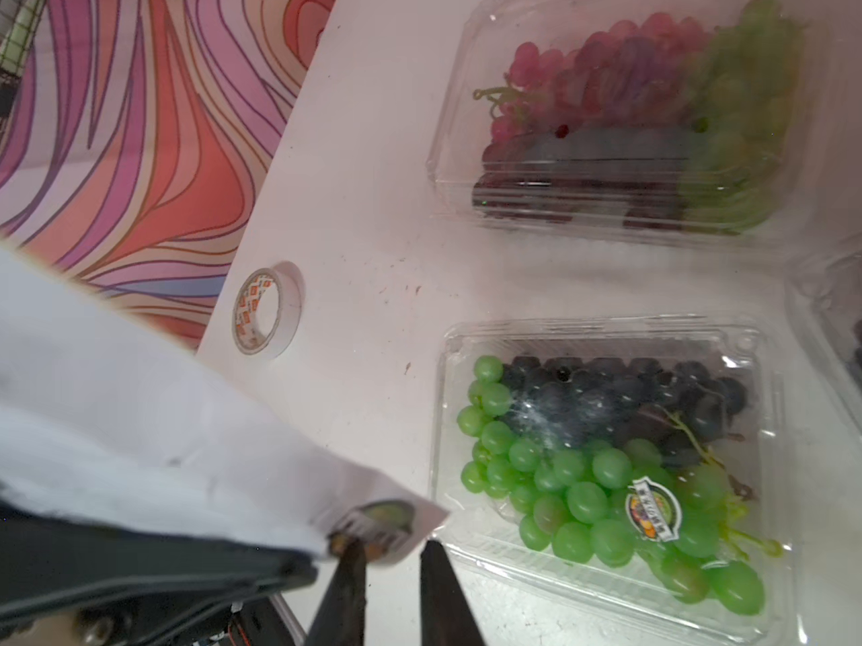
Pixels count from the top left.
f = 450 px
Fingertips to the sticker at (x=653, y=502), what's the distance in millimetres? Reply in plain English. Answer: About 157 millimeters.
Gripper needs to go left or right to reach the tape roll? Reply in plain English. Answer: My answer: left.
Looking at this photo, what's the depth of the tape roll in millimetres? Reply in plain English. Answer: The tape roll sits about 507 millimeters away.
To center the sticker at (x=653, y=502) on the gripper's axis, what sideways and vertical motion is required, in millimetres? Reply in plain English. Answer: Move 113 millimeters right and 73 millimeters down.
